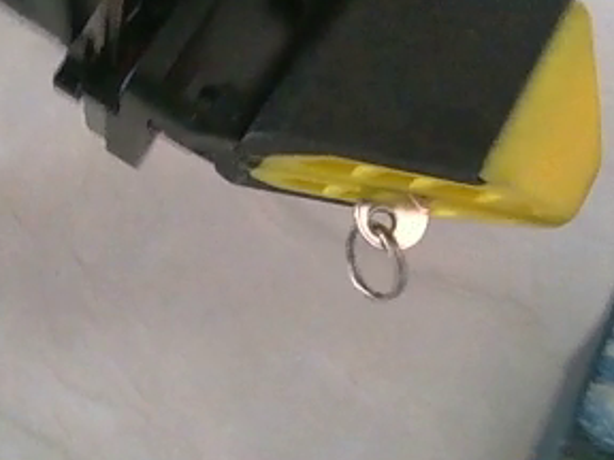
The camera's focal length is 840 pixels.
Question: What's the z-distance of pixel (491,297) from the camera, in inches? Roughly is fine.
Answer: approximately 17 in

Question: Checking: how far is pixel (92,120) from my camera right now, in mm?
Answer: approximately 166 mm

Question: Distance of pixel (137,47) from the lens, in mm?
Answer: approximately 133 mm

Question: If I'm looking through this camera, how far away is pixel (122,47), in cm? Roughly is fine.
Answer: approximately 13 cm

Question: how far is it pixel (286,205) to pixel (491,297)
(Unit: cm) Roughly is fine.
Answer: approximately 12 cm

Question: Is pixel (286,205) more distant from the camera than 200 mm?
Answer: yes

